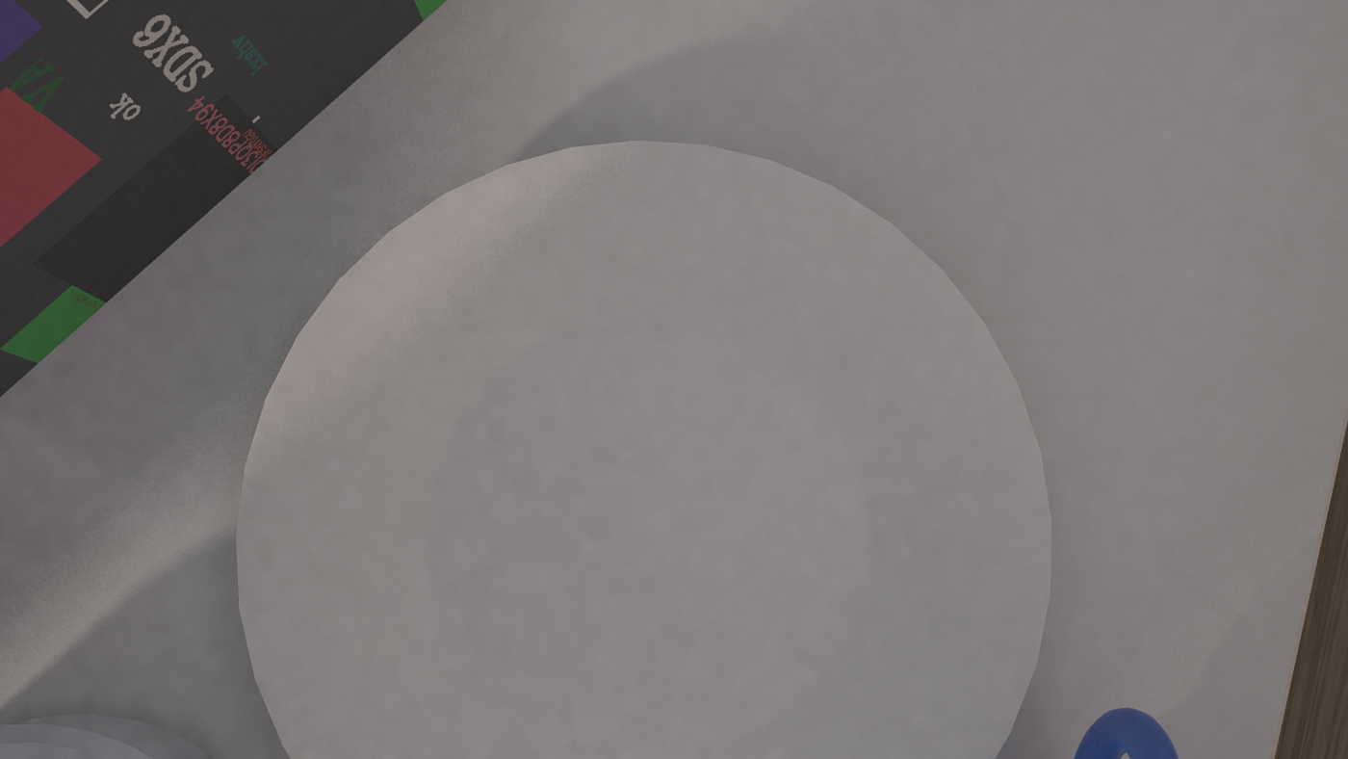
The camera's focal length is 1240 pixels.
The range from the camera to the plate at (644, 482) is 345 millimetres.
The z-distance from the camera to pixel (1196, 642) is 340 millimetres.
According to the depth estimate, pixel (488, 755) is 328 millimetres from the camera.
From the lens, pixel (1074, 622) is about 341 millimetres away.
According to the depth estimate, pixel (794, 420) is 347 millimetres from the camera.
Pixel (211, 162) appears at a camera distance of 343 millimetres.
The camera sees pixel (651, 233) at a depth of 348 millimetres.
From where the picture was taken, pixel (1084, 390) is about 353 millimetres away.
